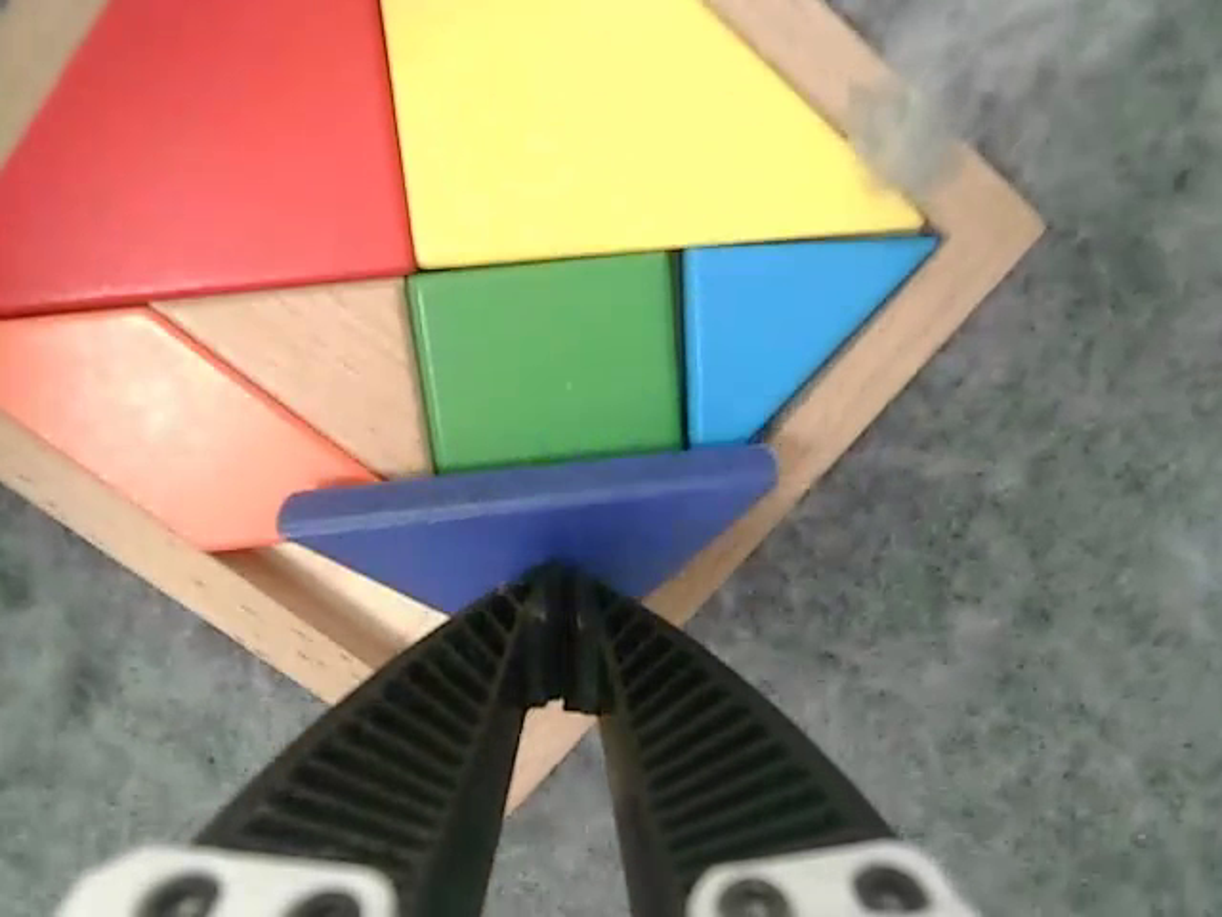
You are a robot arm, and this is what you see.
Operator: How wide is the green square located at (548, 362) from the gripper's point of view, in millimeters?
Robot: Around 36 mm across.
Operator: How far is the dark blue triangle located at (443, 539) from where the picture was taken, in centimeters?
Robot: Approximately 12.0 cm.
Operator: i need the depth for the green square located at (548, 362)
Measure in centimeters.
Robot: The depth is 12.0 cm.
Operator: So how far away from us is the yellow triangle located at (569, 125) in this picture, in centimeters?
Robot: It's roughly 11.4 cm from the lens.
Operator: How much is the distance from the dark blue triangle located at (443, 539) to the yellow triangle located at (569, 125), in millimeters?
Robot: Around 58 mm, point to point.
